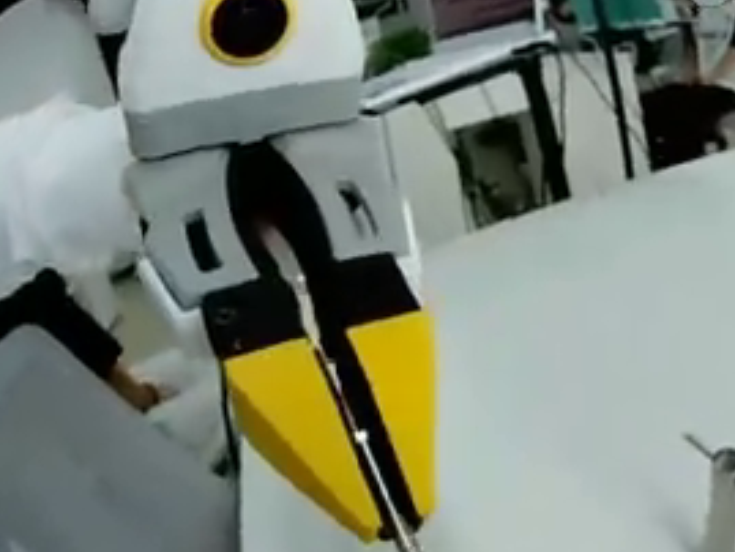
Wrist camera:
Prompt: If you measured from the camera, how much farther would the spot at column 241, row 487 be than the spot at column 195, row 135? (in centimeters) A rough figure will do. Don't use digits.
Response: Seventeen centimetres.

Prompt: Of the spot at column 534, row 526 and the spot at column 375, row 285, which is a longer way from the camera?
Response: The spot at column 534, row 526.

Prompt: the spot at column 228, row 118 further than 35 centimetres from cam
Response: No.

Prompt: Where along the depth axis is the spot at column 162, row 449, counting from the camera? (in centimeters) A rough figure will do. Don't use digits.
Response: Thirty-two centimetres.

Prompt: What's the depth of the spot at column 271, row 39 in this frame? (in centimeters) A rough figure will do. Don't use digits.
Response: Fifteen centimetres.

